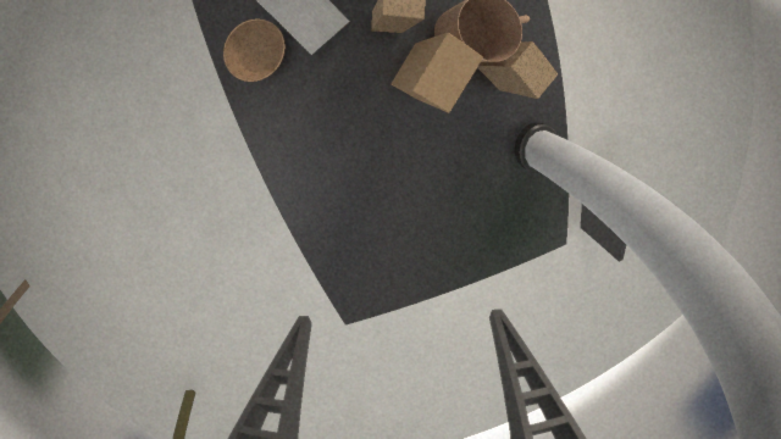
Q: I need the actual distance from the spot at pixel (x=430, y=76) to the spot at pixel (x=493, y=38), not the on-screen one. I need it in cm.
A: 18.5
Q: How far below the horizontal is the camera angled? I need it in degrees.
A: 60
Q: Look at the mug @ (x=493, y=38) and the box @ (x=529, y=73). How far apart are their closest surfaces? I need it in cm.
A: 0.6
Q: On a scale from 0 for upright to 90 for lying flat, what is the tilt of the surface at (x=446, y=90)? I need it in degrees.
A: 90
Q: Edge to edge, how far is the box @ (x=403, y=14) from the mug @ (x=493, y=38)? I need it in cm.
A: 4.6
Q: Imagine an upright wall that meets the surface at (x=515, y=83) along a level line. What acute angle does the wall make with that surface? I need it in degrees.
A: 0
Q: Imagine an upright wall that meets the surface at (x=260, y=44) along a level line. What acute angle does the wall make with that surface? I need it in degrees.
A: 90
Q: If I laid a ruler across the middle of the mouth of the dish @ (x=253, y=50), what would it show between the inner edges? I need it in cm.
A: 8.3
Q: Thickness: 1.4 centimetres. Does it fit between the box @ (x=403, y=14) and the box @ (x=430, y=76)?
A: Yes.
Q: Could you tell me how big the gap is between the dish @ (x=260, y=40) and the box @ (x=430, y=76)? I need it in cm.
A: 15.4
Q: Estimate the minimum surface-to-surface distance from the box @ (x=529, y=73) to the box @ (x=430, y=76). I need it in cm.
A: 5.5
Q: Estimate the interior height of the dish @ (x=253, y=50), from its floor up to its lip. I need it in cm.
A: 2.7
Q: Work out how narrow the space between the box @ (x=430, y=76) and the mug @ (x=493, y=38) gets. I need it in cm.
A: 0.8
